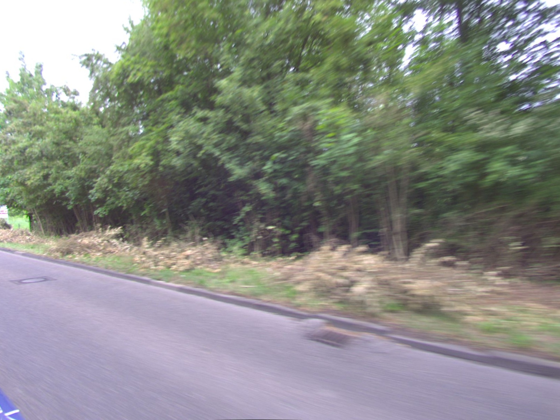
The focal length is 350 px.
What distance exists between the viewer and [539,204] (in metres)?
6.30

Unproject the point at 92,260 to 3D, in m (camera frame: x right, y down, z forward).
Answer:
(-5.52, 1.44, 9.95)

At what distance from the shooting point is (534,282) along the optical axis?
5.74 m

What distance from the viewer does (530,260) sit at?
6.48 m

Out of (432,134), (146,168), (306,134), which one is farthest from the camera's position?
(146,168)

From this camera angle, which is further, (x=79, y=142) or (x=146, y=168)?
(x=79, y=142)

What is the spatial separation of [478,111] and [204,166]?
6.40 m

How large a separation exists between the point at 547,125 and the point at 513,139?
51cm

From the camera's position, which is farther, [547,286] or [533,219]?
[533,219]

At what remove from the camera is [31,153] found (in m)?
16.9

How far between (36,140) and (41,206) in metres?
6.28

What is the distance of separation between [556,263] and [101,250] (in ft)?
36.7

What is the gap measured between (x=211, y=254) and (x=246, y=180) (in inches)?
89.8

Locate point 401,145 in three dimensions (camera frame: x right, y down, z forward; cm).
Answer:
(234, -121, 690)

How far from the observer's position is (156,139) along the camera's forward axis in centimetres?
943

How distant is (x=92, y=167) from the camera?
1390cm

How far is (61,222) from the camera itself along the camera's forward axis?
20307 mm

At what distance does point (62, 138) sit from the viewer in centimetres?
1567

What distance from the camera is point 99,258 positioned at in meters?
9.80

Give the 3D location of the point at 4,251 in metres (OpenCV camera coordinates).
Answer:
(-11.75, 1.70, 14.23)

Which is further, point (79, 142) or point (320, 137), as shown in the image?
point (79, 142)

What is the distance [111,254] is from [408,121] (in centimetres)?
932

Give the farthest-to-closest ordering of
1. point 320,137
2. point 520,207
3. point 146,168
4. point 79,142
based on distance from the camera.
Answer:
point 79,142
point 146,168
point 320,137
point 520,207
